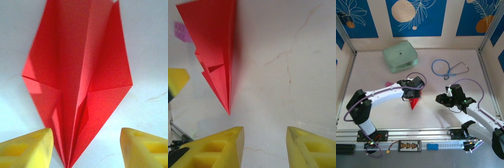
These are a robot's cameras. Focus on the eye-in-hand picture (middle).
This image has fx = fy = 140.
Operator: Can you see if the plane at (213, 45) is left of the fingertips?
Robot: Yes
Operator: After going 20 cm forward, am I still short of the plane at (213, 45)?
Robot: No
